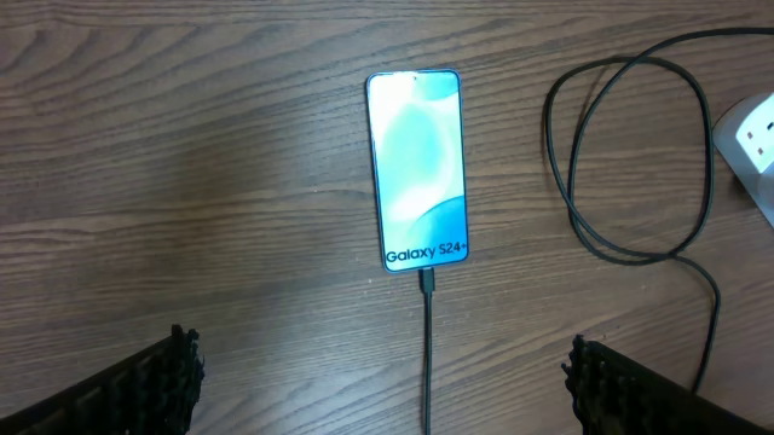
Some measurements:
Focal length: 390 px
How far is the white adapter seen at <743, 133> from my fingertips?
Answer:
Roughly 44.6 cm.
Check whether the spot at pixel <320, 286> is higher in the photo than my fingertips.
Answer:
Yes.
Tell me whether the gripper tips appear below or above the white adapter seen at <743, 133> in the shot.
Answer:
Below.
